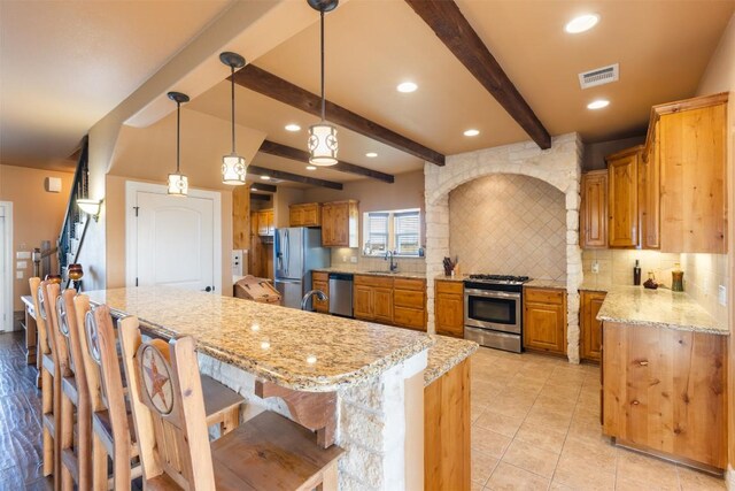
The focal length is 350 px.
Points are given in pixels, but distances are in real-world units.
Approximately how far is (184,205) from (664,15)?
14.4 feet

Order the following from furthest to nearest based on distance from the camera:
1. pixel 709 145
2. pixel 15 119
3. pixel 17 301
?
pixel 17 301
pixel 15 119
pixel 709 145

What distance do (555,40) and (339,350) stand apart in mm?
2353

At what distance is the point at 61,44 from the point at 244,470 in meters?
2.67

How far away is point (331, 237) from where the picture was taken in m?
7.06

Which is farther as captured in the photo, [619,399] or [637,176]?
[637,176]

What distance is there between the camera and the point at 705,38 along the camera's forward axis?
224 centimetres

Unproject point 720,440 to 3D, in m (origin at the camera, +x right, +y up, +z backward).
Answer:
(2.12, -1.17, -2.12)

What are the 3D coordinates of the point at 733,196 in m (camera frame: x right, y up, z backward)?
(2.03, 0.27, -1.95)

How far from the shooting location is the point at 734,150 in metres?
1.95

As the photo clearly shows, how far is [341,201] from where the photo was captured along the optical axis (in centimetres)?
692

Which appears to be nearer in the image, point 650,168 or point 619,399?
point 619,399

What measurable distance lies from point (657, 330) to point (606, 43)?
6.18ft

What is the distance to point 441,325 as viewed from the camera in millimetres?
5195

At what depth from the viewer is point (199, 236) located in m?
4.17

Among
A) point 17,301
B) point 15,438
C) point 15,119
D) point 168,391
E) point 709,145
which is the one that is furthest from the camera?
point 17,301

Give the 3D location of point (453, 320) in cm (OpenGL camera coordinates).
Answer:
(123, -107, -506)

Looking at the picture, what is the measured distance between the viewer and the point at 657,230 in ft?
8.07

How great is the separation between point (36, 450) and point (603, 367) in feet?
13.2

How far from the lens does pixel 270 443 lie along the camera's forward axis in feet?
3.94

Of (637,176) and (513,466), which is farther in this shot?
(637,176)

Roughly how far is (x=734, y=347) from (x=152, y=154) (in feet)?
15.2

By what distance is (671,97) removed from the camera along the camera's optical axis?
3121 millimetres
